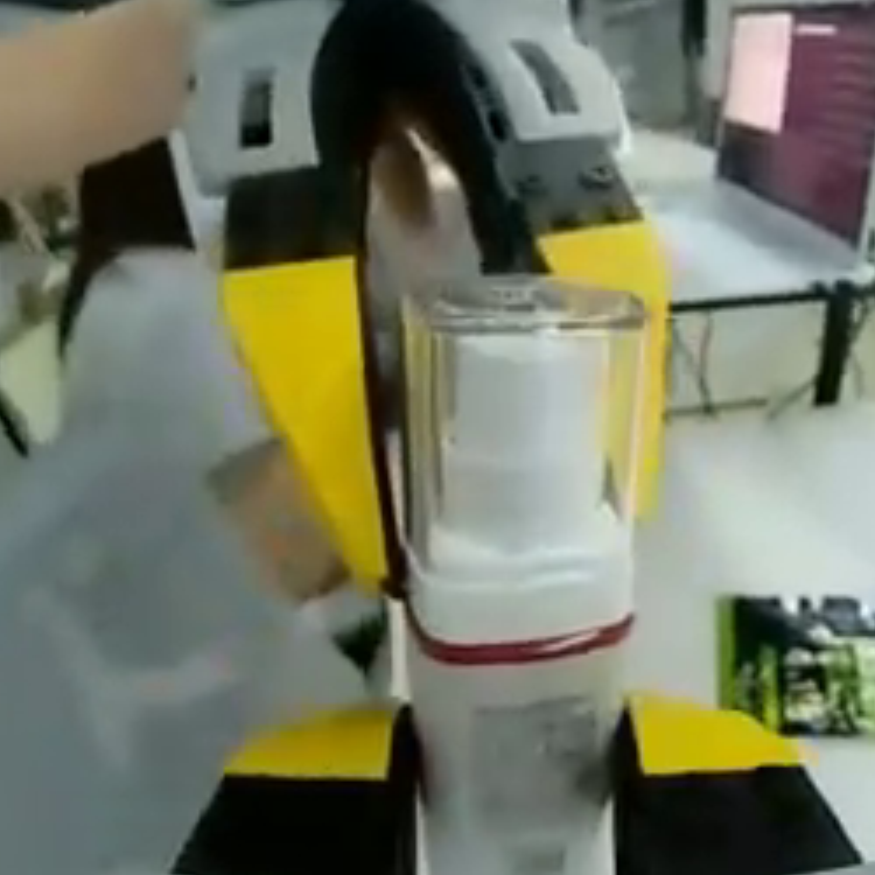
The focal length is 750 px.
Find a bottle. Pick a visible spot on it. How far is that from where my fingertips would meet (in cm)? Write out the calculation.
Where the fingertips would meet: pixel (579, 681), depth ≈ 12.8 cm
Bottle: pixel (519, 358), depth ≈ 8.0 cm
Ahead = object depth − fingertip depth = 8.0 − 12.8 = -4.8 cm
Right of the fingertips ≈ -1.1 cm
Down from the fingertips ≈ -5.7 cm
Distance = √(ahead² + right² + down²) = √((-4.8)² + (-1.1)² + (-5.7)²) = 7.5 cm
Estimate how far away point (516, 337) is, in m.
0.08
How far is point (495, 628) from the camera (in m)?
0.08
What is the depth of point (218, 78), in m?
0.13
